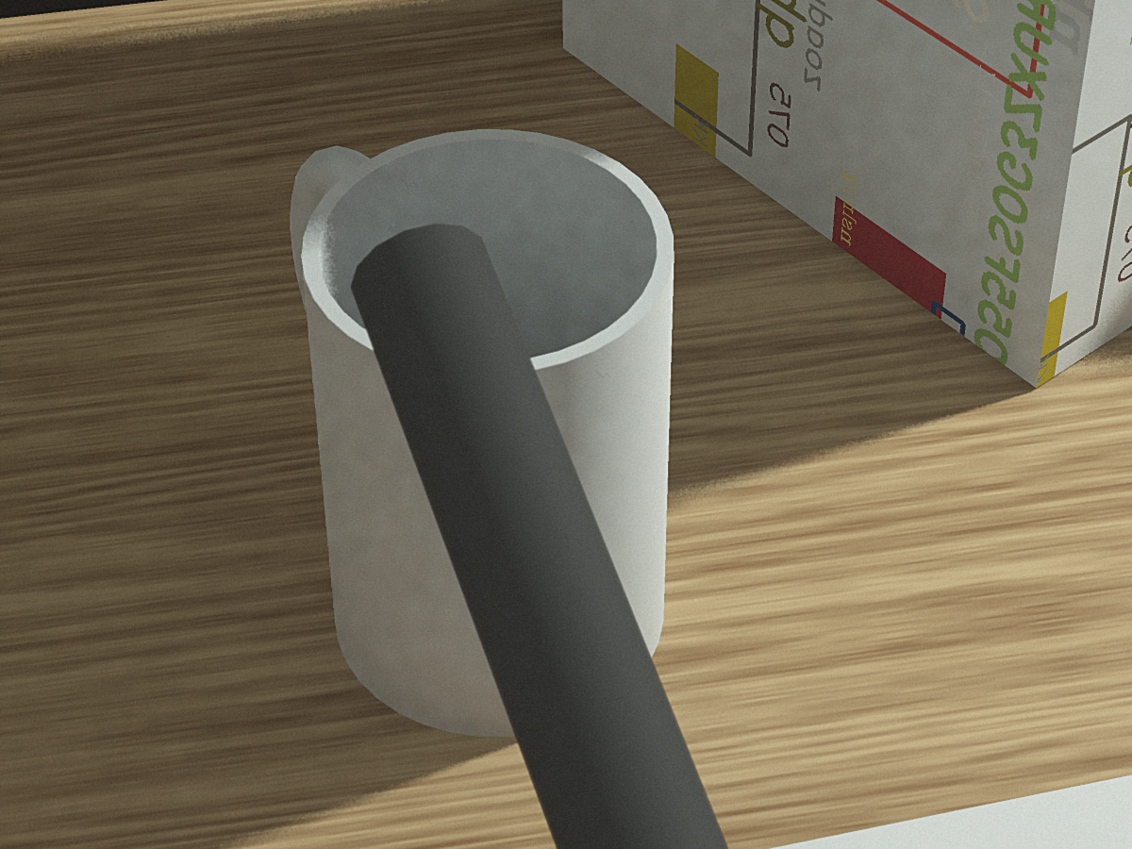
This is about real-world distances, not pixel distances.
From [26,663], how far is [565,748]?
0.690 feet

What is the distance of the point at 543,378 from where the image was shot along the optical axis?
0.488m

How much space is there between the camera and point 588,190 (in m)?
0.531

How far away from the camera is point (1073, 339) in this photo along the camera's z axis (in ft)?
2.031

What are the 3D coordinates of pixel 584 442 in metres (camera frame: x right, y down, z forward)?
(0.003, 0.003, 0.504)

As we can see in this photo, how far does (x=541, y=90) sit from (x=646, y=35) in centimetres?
3.4

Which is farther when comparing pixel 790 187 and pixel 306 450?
pixel 790 187

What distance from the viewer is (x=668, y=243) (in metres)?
0.509

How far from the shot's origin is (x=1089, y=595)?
0.578m

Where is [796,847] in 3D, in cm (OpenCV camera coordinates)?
(4.3, 7.8, 53.1)

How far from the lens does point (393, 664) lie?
1.797 ft

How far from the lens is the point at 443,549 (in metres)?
0.517

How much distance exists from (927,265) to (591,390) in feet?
0.514

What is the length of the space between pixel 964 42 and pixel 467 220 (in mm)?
115

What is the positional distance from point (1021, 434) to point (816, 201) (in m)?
0.078

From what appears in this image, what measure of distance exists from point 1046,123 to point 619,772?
239 mm

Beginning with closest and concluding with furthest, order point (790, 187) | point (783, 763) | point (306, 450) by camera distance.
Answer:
point (783, 763)
point (306, 450)
point (790, 187)

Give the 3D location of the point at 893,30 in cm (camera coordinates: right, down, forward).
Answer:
(6.8, -8.2, 60.1)

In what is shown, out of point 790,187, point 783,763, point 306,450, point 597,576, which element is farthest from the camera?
point 790,187

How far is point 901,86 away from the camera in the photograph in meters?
0.608

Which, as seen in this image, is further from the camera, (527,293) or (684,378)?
(684,378)

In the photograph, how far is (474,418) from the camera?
1.356 feet
